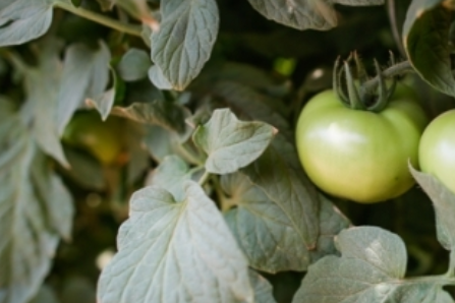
does the tomato calyx at 365,84 exceed 0.2 meters in distance from the camera
Yes or no?
yes
From where this photo was taken, how far away is the spot at 79,74? A rough figure will do.
0.51 meters
How far from the tomato calyx at 365,84 is the spot at 79,74? A rough figure will do.
0.18 meters
I need the actual distance from the spot at 386,170 to the spot at 282,182, not the on-screen one. A rough figure will do.
0.06 meters
How far off is the spot at 206,5 from whoever took this picture? A rough figure will do.
0.41 meters
